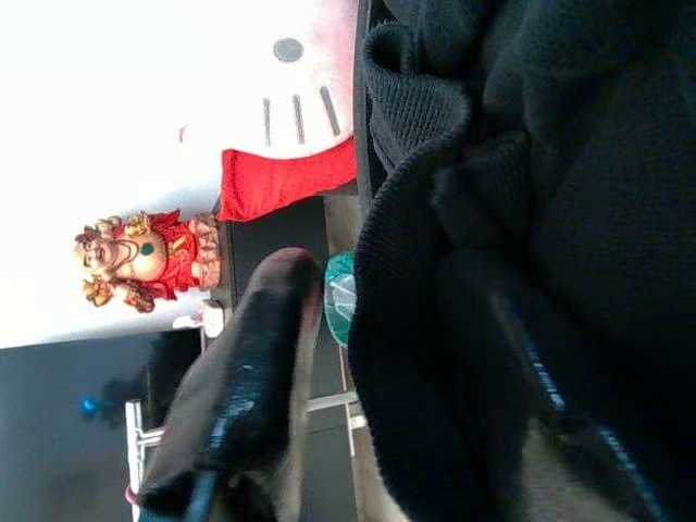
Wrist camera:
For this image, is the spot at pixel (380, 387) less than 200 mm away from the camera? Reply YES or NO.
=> YES
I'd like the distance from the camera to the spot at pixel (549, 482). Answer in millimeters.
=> approx. 61 mm
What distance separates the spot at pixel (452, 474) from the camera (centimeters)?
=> approx. 7.4 cm
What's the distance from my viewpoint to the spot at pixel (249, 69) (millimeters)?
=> approx. 536 mm
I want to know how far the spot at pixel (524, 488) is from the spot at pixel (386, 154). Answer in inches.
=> approx. 3.5 in
